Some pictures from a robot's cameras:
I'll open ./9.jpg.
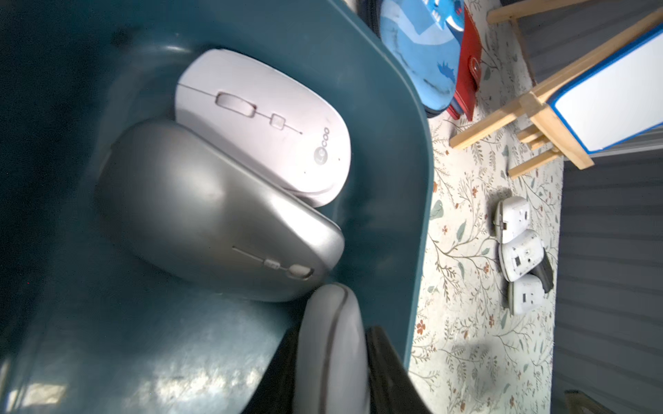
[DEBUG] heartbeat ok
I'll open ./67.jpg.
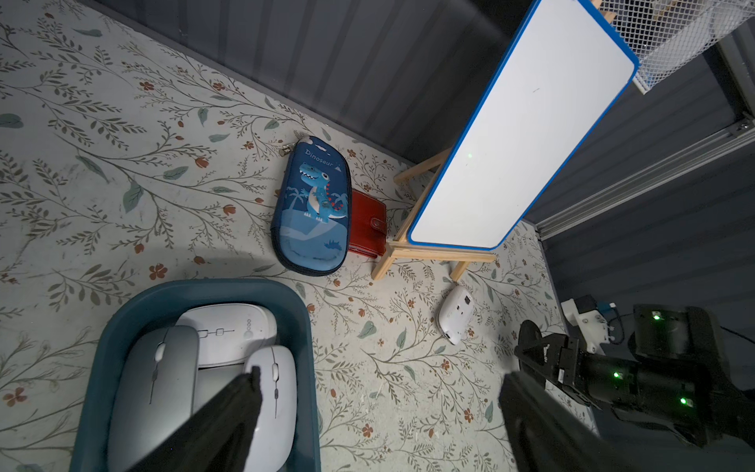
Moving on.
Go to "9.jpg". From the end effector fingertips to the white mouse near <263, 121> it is 3.7in.
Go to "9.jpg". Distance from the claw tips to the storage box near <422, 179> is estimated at 3.4in.
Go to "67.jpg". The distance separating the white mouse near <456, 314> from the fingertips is 15.2in.
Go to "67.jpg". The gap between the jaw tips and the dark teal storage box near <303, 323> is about 8.2in.
